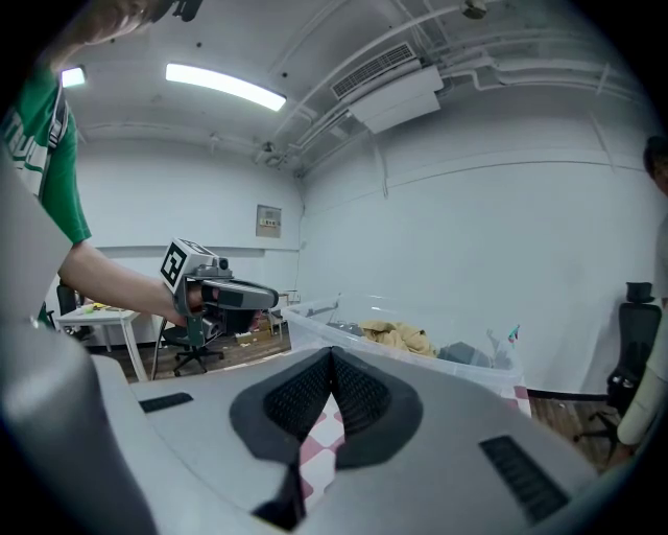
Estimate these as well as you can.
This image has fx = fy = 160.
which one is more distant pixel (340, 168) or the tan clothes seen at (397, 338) pixel (340, 168)
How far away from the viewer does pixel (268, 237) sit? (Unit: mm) around 2598 millimeters
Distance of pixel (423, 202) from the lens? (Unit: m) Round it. around 1.45 meters
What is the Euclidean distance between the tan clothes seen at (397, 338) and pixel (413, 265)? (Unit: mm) around 1305 millimeters
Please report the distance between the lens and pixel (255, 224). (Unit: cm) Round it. around 242 centimeters
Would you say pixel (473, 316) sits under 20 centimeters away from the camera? no
